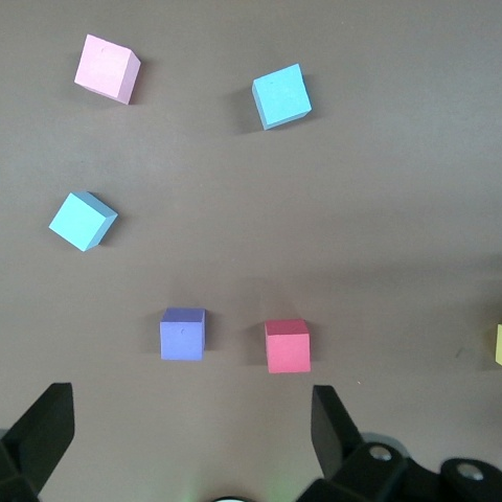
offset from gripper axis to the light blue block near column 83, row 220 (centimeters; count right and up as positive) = (-17.7, 7.6)
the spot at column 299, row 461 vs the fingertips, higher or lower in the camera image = lower
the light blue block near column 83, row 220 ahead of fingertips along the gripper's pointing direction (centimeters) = 40.5
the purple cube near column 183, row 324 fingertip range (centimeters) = 42.5
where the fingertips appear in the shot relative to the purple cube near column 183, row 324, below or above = below
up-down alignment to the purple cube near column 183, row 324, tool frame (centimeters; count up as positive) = -7.5
